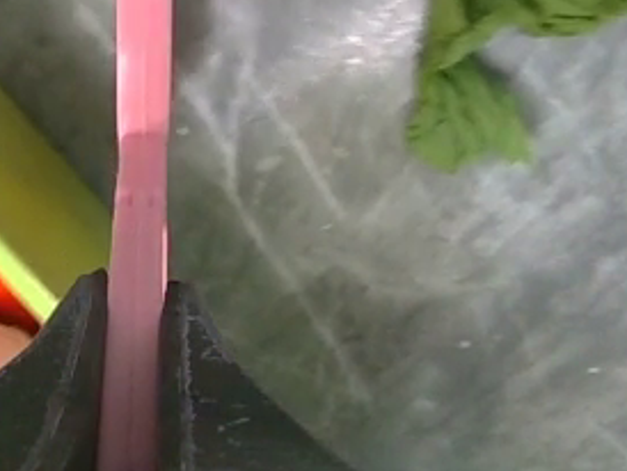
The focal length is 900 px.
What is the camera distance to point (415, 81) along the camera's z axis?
268mm

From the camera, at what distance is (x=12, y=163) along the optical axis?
0.821ft

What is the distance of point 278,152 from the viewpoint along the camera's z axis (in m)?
0.288

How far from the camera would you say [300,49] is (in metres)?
0.265

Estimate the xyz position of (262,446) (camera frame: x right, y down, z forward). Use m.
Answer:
(-0.005, 0.018, 0.079)

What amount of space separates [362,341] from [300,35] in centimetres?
12.3

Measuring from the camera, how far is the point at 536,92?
0.877ft

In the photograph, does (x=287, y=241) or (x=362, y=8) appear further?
(x=287, y=241)

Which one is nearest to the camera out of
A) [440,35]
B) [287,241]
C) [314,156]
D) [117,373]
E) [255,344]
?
[117,373]

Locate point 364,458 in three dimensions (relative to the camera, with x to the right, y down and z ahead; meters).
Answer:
(0.020, 0.090, 0.373)

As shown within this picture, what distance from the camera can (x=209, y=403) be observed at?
0.295 ft

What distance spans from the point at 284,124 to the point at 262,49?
0.026 m

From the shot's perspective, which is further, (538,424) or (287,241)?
(538,424)

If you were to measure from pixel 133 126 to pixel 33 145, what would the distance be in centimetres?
13.7

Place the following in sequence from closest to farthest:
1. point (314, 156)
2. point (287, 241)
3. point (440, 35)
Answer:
point (440, 35) < point (314, 156) < point (287, 241)

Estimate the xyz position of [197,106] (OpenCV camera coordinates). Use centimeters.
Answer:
(-3.7, -4.1, 28.0)

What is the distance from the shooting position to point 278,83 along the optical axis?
0.273 meters

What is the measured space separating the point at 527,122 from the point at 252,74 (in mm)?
82

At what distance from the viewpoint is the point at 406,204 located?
0.969ft

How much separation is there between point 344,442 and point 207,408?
28.9cm

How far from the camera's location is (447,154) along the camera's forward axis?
10.71 inches

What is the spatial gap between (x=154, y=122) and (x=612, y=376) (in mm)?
233

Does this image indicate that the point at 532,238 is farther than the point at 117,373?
Yes
